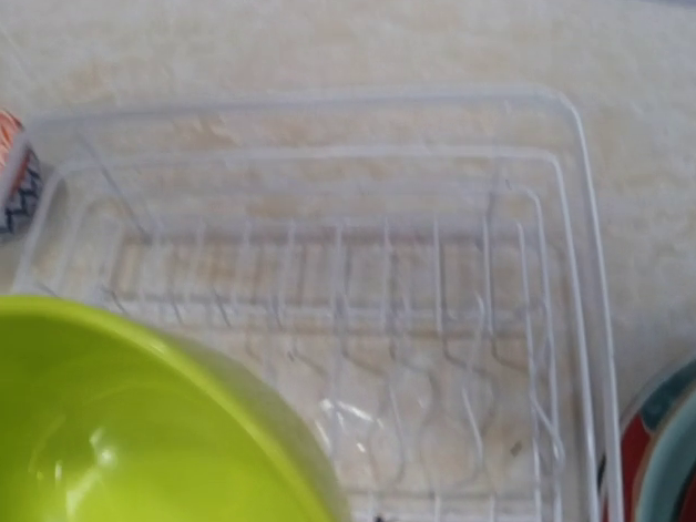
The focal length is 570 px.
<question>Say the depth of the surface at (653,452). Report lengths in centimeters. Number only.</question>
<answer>23.1</answer>
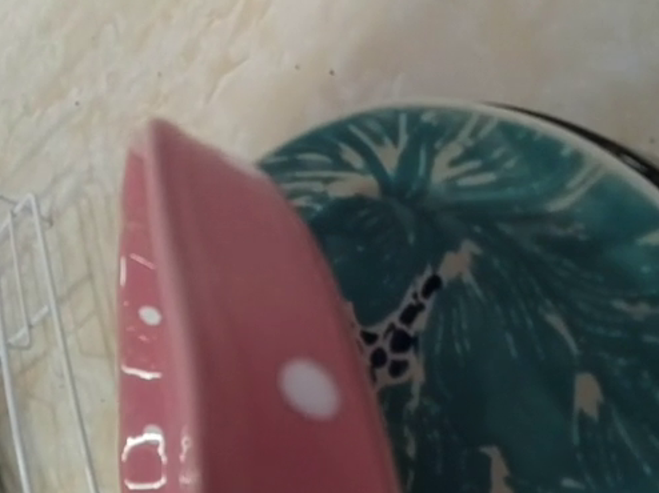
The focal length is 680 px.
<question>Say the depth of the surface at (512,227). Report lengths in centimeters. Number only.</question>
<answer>16.3</answer>
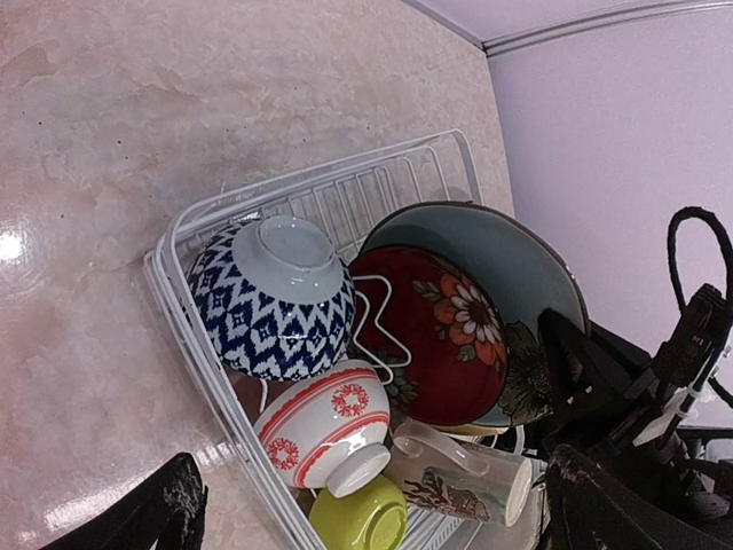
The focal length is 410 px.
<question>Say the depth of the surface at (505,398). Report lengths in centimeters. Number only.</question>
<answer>29.7</answer>
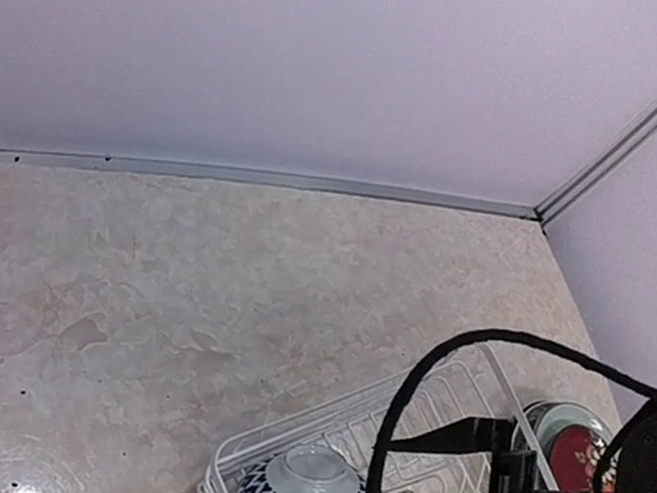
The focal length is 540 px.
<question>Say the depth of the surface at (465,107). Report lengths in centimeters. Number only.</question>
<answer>68.5</answer>
